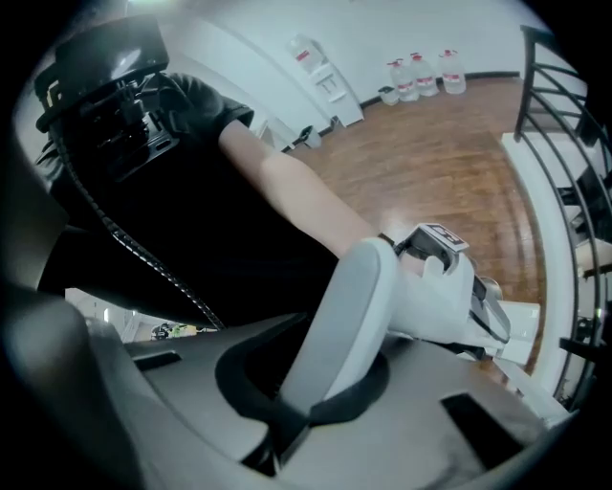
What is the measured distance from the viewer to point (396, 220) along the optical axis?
1.02 meters

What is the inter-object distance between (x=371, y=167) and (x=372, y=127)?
69.3 cm

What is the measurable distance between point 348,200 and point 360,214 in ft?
0.72

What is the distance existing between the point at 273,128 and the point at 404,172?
7.190 feet

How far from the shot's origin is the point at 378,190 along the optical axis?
1.17 metres

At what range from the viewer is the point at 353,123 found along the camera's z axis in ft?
5.38

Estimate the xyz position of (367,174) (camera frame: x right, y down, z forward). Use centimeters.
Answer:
(60.7, -66.0, 128.3)

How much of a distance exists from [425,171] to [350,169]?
75.7 cm

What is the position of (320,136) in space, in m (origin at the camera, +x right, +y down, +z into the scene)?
(0.237, -1.704, 2.022)

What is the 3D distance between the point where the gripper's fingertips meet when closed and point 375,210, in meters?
1.25

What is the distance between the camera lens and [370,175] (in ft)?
4.14

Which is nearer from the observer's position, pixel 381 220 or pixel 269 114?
pixel 381 220

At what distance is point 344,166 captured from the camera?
152.0 centimetres

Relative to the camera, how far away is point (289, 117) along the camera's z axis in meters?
1.81

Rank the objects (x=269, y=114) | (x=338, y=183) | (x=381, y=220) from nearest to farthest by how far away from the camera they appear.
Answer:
1. (x=381, y=220)
2. (x=338, y=183)
3. (x=269, y=114)

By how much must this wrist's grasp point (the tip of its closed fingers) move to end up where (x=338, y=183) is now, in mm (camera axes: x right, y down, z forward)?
(369, -696, 1396)

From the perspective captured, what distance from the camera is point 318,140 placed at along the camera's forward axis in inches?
75.67

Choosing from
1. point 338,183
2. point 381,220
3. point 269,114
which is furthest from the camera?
point 269,114

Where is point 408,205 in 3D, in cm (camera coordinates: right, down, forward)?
(80.1, -28.3, 96.8)

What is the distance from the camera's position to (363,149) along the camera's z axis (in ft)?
4.59

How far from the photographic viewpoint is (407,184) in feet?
3.28

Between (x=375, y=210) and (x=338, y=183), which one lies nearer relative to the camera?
(x=375, y=210)

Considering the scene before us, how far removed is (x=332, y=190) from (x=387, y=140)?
835mm

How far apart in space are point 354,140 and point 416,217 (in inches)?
50.41

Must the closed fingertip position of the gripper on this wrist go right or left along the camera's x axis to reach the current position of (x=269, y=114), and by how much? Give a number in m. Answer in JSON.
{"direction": "left", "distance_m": 0.579}
